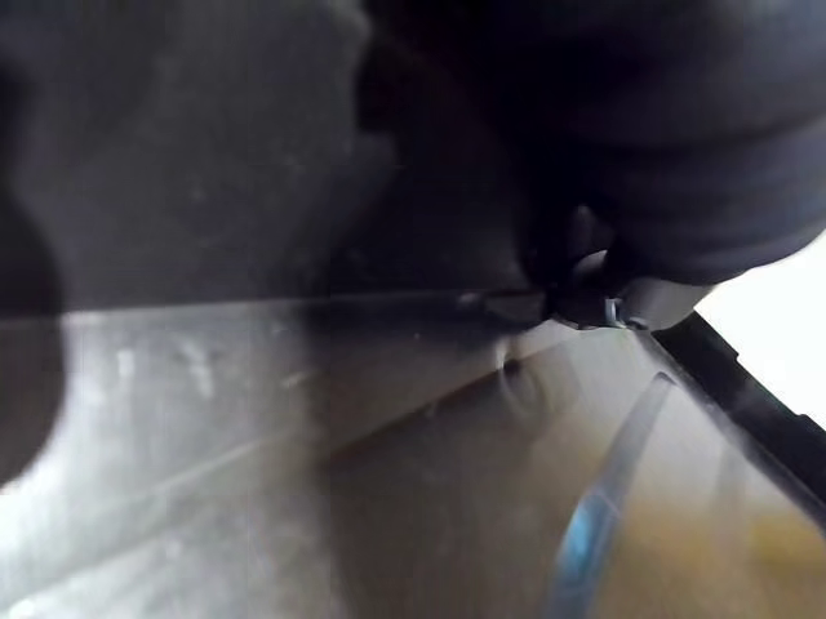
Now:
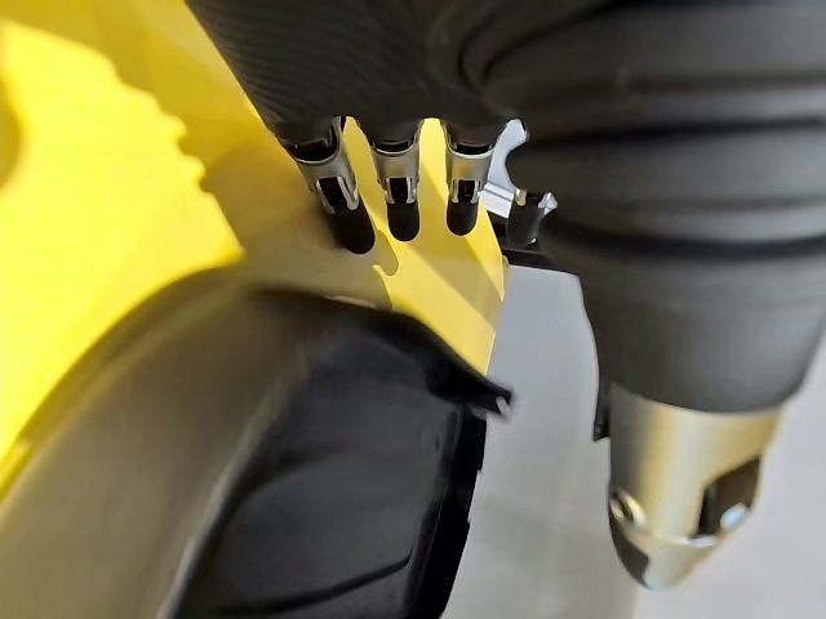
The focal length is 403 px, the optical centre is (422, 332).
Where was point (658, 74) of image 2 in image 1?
moved
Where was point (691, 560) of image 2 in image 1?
moved
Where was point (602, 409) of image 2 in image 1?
on the gripper
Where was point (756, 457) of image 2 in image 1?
on the gripper
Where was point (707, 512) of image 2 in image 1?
on the gripper
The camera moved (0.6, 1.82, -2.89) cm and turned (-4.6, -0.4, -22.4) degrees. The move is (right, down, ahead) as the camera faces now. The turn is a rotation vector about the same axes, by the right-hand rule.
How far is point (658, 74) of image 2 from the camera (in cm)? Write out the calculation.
Same point in image 1: it moved, so can't triangulate
Estimated depth ≈ 4.4 cm
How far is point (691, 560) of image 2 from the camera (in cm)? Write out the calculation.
Same point in image 1: it moved, so can't triangulate
Estimated depth ≈ 7.0 cm
